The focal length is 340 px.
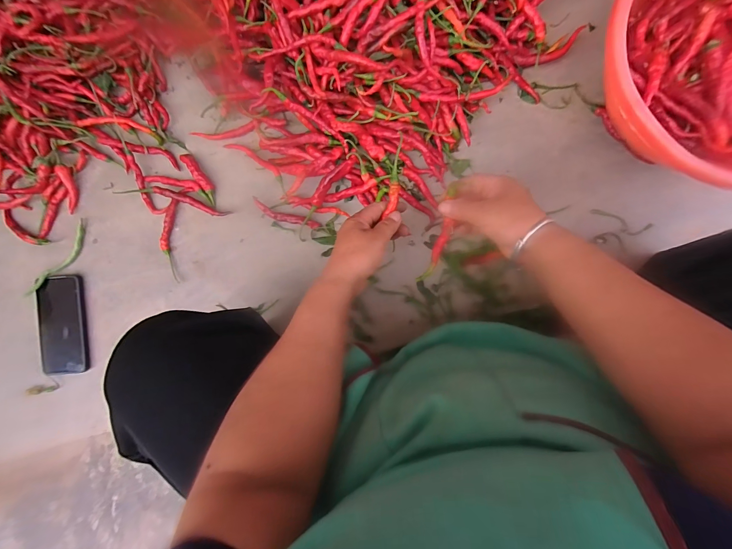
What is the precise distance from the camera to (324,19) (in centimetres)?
44.5

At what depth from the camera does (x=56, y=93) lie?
52.5cm

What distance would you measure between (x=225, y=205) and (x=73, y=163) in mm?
261

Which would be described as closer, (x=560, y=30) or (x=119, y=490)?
(x=560, y=30)

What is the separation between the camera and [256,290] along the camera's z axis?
0.542m

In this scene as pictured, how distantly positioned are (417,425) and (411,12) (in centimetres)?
46.3

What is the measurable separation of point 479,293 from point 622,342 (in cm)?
26.3

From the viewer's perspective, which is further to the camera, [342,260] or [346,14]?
[346,14]

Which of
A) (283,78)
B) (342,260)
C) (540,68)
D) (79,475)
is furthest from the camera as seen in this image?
(79,475)

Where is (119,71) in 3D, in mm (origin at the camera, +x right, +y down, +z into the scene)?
(-393, -324, 542)

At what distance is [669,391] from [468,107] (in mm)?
427

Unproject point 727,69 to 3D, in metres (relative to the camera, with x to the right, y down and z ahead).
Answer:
(0.409, -0.231, 0.384)

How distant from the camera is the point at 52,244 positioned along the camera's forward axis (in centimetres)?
55.4

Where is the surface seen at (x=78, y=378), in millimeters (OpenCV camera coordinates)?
(-491, 178, 580)

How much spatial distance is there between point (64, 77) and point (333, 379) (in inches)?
24.70

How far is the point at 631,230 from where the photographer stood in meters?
0.504

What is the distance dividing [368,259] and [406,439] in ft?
0.564

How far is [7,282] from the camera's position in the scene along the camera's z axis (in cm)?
57.8

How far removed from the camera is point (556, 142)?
0.516 meters

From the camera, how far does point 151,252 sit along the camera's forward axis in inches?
22.13

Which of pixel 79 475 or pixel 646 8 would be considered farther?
pixel 79 475

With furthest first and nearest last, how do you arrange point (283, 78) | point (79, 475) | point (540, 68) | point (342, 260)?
1. point (79, 475)
2. point (540, 68)
3. point (283, 78)
4. point (342, 260)

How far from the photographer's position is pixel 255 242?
0.536 meters
